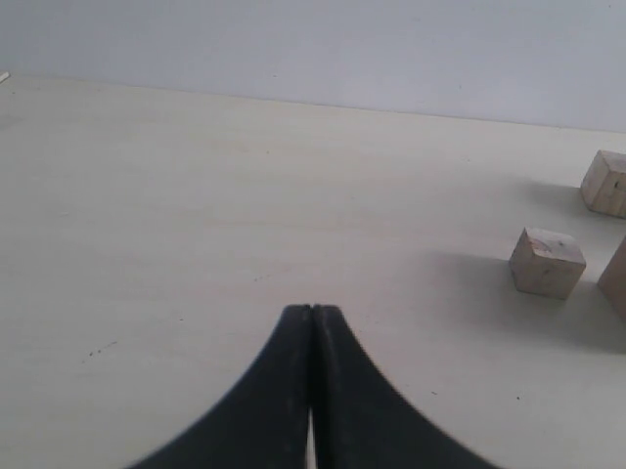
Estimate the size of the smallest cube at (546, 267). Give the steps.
True size ≈ 5.3 cm
Edges: (541, 294), (554, 232)
Size in the image = √((554 - 541)² + (294 - 232)²) = 63 px
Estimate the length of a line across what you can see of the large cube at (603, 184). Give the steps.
True size ≈ 6.6 cm
Edges: (603, 150), (603, 213)
Size in the image = 213 - 150 = 63 px
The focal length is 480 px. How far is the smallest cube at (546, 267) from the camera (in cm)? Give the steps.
Distance from the camera = focal length · true size / size in the image = 480 · 5.3 / 63 = 40.4 cm
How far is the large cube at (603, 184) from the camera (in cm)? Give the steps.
Distance from the camera = focal length · true size / size in the image = 480 · 6.6 / 63 = 50.3 cm
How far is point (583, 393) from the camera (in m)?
0.323
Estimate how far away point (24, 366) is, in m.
0.301
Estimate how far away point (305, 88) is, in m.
0.672
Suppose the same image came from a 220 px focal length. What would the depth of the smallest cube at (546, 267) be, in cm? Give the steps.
Distance from the camera = focal length · true size / size in the image = 220 · 5.3 / 63 = 18.5 cm
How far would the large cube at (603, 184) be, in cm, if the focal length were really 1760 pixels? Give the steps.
Distance from the camera = focal length · true size / size in the image = 1760 · 6.6 / 63 = 184.4 cm
